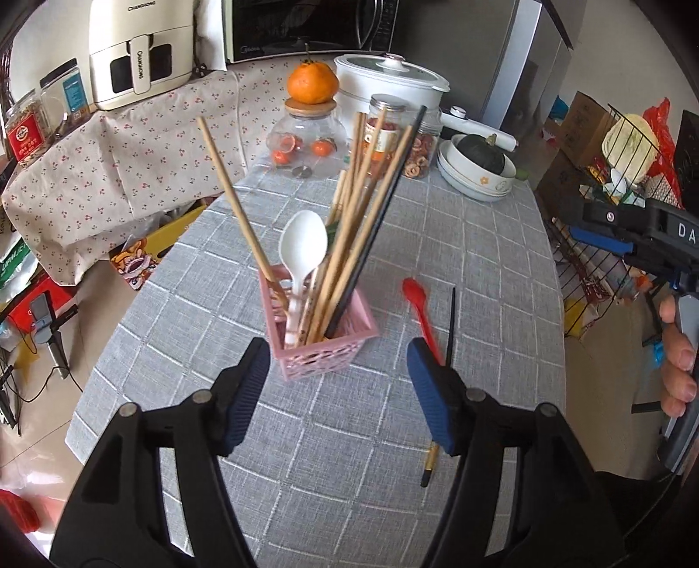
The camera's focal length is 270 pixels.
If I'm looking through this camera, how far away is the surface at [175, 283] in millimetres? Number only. 296
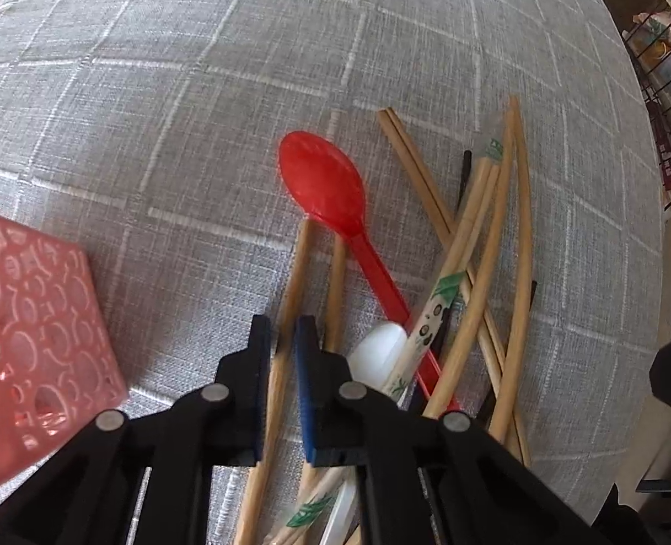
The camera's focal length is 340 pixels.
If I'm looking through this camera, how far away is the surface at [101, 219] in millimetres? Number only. 115
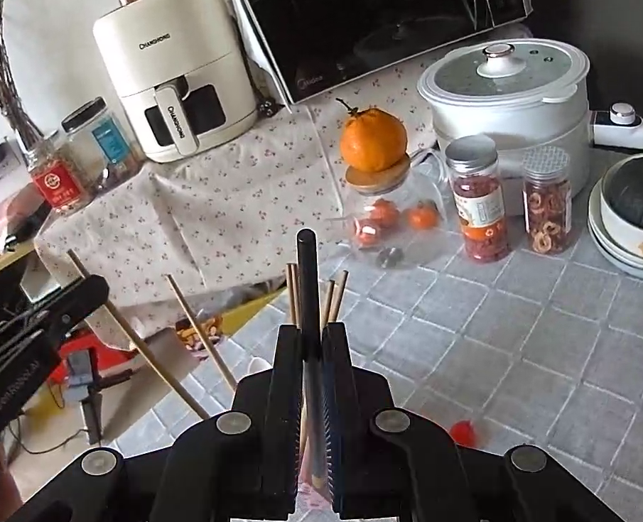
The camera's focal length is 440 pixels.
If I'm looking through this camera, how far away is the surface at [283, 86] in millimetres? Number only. 618
